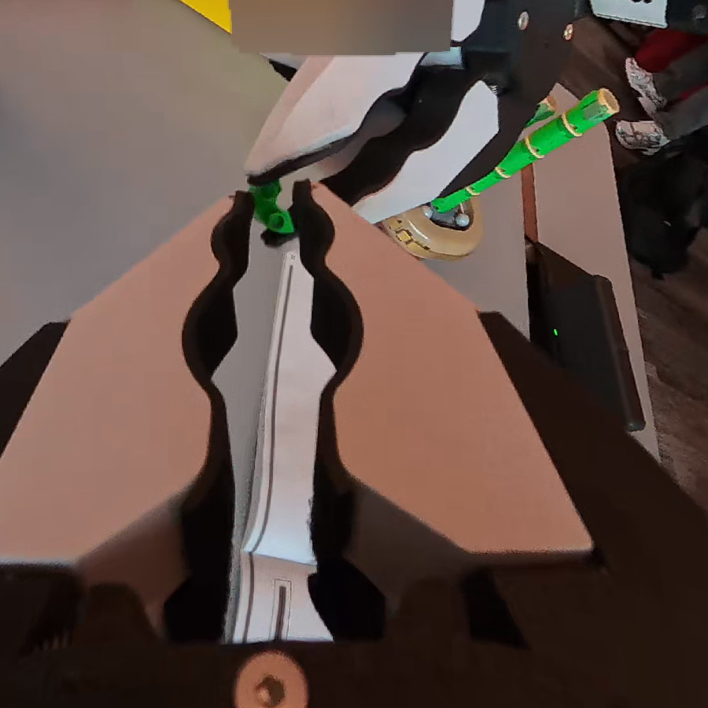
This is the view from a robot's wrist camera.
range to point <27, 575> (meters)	0.06
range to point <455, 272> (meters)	0.54
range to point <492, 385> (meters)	0.09
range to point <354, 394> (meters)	0.09
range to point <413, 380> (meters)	0.09
